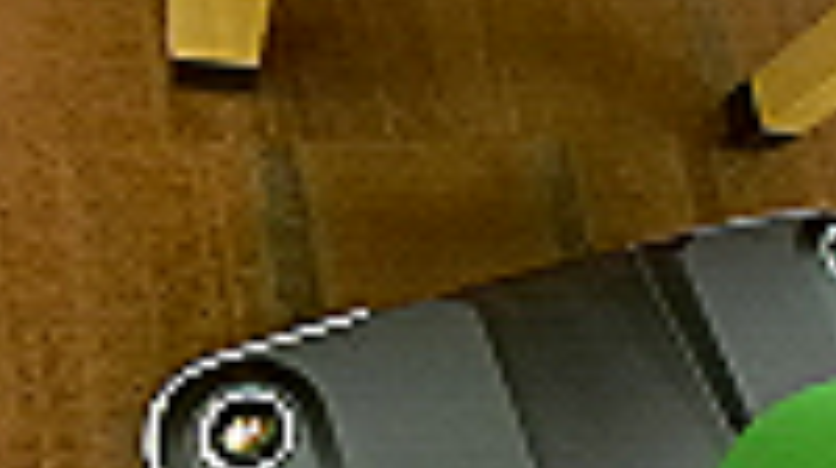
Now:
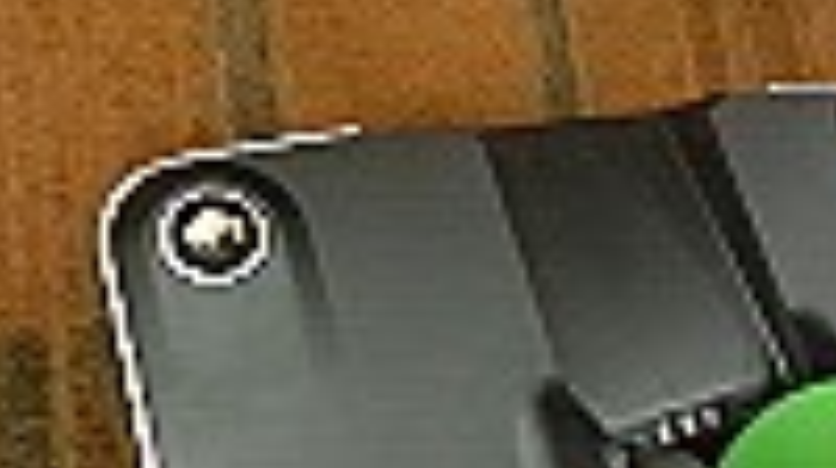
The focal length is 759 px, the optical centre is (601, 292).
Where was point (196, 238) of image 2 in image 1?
[234, 438]
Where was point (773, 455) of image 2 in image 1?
on the gripper
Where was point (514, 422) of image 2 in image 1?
out of view
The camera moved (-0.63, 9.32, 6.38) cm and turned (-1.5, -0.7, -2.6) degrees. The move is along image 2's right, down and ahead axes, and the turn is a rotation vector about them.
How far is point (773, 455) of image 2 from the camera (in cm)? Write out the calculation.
Same point in image 1: it moves with the camera, so can't triangulate
Estimated depth ≈ 14.9 cm
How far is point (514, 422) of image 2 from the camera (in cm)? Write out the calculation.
Same point in image 1: out of view, so can't triangulate
Estimated depth ≈ 45.5 cm
